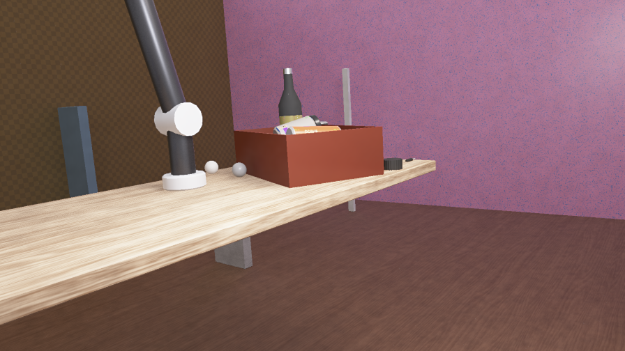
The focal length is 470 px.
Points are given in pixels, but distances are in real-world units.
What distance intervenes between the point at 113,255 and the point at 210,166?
2.339 feet

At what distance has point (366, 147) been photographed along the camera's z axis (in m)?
1.134

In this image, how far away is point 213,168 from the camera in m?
1.328

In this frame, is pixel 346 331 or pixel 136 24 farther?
pixel 346 331

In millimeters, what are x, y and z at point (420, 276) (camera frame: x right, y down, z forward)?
(651, 605, 2793)

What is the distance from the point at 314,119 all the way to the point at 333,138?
0.202 meters

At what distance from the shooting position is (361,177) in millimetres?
1137

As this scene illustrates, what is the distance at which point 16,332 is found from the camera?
2.362 meters

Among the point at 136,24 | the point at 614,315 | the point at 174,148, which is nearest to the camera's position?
the point at 136,24

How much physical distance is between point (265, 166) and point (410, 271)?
1947 mm

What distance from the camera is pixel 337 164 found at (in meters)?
1.101

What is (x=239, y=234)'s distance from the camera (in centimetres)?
76.8

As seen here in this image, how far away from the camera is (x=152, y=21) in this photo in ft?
3.350

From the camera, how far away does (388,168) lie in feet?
4.024

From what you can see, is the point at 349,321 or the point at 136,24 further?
the point at 349,321

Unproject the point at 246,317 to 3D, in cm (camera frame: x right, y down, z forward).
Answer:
(-33.8, 72.7, 238.4)

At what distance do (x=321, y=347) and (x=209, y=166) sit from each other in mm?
1115
